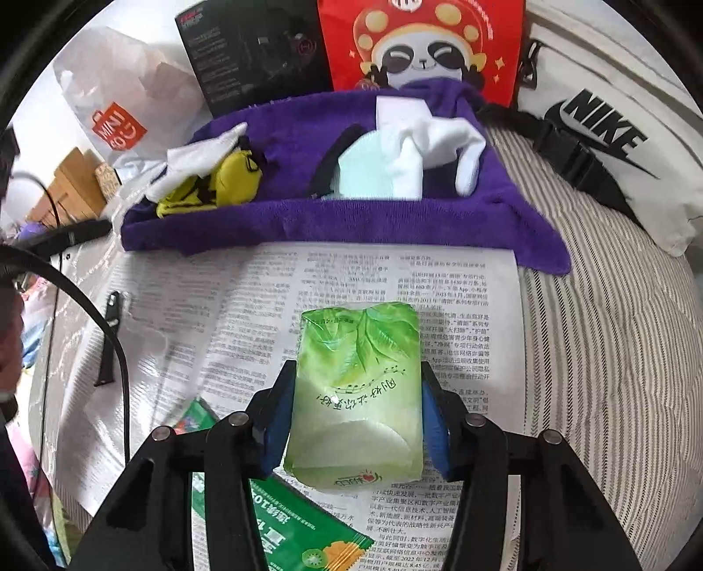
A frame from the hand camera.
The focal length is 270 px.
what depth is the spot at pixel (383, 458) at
Roughly 8.5 cm.
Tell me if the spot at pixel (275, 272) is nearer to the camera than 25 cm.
Yep.
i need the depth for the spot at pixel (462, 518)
Roughly 4.2 cm.
